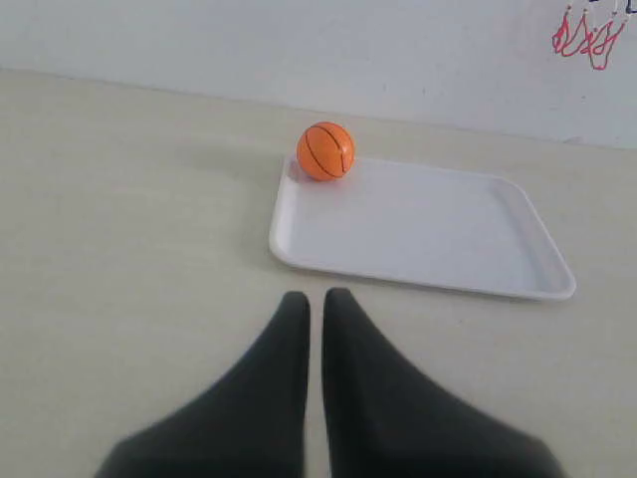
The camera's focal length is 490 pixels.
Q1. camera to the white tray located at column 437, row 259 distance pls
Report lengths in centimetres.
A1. around 42.9 centimetres

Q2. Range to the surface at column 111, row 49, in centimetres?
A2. around 62.8 centimetres

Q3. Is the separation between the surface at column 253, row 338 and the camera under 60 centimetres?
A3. yes

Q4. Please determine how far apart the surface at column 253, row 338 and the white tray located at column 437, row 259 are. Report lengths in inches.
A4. around 7.2 inches

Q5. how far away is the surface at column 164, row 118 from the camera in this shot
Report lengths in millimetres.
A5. around 592 millimetres

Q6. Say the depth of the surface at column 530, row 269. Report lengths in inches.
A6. around 17.1 inches

